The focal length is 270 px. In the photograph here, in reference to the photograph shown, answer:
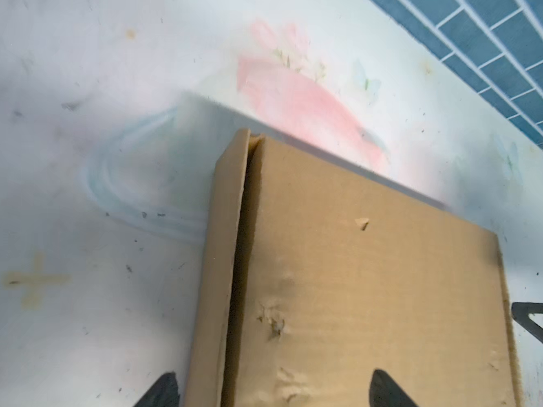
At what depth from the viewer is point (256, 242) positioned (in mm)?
131

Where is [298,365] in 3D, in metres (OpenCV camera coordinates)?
(0.013, 0.074, 0.127)

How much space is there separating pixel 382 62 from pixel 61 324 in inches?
14.87

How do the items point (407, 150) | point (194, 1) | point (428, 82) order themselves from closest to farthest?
point (194, 1)
point (407, 150)
point (428, 82)

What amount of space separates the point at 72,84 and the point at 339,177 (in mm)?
161

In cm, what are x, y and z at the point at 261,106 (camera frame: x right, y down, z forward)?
(-0.9, -7.0, 22.5)

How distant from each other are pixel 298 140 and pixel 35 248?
18.6 centimetres

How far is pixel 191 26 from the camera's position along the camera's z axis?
208 mm

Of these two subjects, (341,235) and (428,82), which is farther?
(428,82)

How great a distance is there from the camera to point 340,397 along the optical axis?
13.6cm

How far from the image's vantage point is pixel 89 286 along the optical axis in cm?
13.7

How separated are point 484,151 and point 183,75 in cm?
47.6

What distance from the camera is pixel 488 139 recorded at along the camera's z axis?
1.543ft

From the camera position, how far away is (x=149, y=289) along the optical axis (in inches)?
5.92

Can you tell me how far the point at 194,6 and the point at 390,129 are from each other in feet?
0.74

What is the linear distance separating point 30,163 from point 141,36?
10.1 cm

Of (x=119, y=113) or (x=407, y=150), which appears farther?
(x=407, y=150)

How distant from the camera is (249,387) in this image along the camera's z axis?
0.11 meters

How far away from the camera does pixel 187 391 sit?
0.472 ft

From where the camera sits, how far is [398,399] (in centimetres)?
7.3

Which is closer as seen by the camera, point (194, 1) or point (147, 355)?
point (147, 355)

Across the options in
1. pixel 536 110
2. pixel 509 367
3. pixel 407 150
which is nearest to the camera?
pixel 509 367

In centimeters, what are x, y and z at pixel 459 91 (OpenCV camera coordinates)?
(29.3, -16.2, 44.3)
